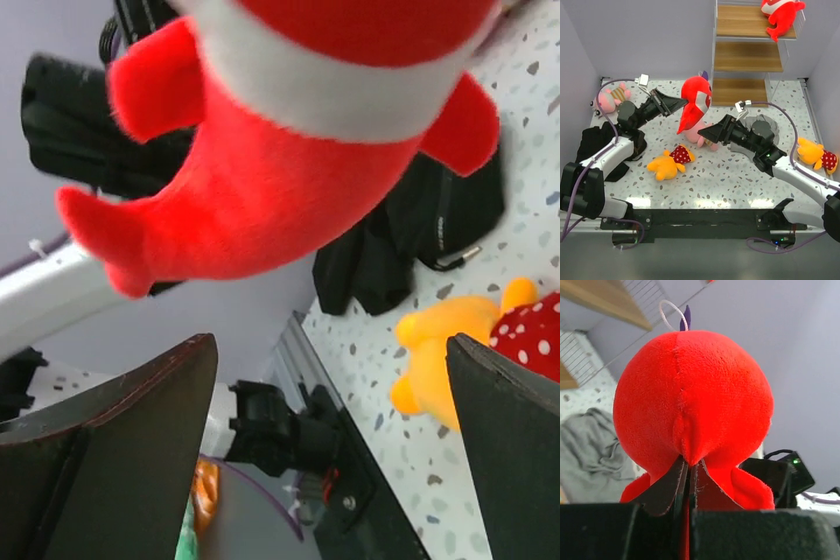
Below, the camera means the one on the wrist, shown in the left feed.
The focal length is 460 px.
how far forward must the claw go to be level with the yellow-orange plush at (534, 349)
about 80 millimeters

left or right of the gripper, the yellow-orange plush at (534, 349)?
right

